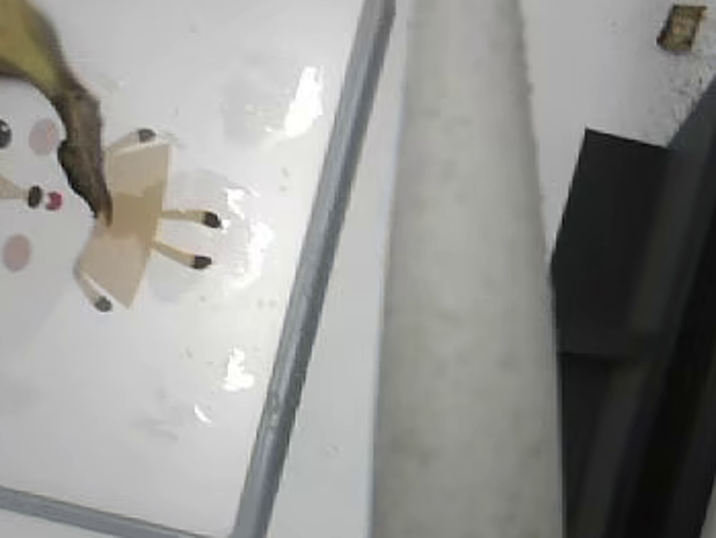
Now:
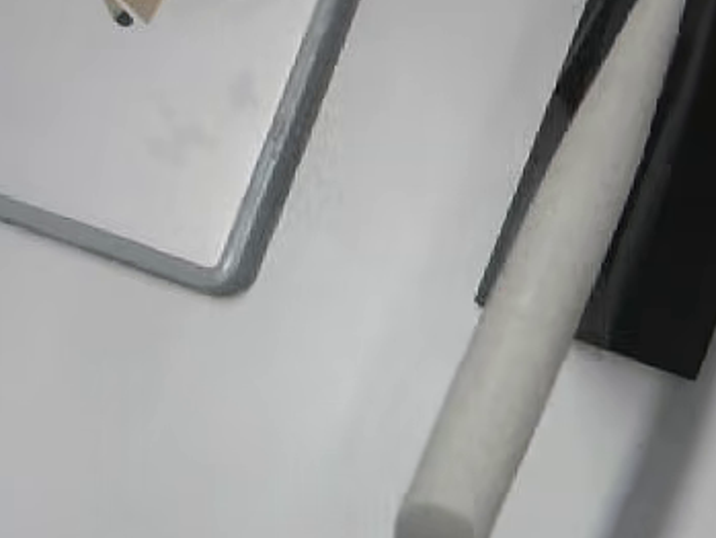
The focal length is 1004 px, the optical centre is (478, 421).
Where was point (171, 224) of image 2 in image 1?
[177, 501]
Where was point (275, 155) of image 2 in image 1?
[272, 427]
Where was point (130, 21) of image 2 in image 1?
[109, 306]
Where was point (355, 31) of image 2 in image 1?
[332, 299]
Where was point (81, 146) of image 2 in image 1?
[76, 432]
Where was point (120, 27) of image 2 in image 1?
[99, 312]
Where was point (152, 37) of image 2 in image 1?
[133, 320]
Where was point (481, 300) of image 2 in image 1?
out of view
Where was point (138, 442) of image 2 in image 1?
out of view
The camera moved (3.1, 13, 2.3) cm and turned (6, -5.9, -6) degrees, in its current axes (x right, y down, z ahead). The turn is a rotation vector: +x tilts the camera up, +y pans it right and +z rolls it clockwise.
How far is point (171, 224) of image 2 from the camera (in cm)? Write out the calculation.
In image 1: (177, 501)
Lens distortion: small
Without the rotation = (177, 501) rotated by (-6, 5.9, 6) degrees = (272, 578)
Shift in y = 578 − 224 = 354 px
Pixels from centre = 578 − 421 = 157 px
Depth = (focal length × move down − pixels from centre × move ahead) / shift = (1004 × 13 − 157 × 2.3) / 354 = (13052 − 361.1) / 354 = 12690.9 / 354 = 35.9 cm
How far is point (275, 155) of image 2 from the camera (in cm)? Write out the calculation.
In image 1: (272, 427)
Lens distortion: small
Without the rotation = (272, 427) rotated by (-6, 5.9, 6) degrees = (372, 516)
Shift in y = 516 − 155 = 361 px
Pixels from centre = 516 − 421 = 95 px
Depth = (focal length × move down − pixels from centre × move ahead) / shift = (1004 × 13 − 95 × 2.3) / 361 = (13052 − 218.5) / 361 = 12833.5 / 361 = 35.5 cm
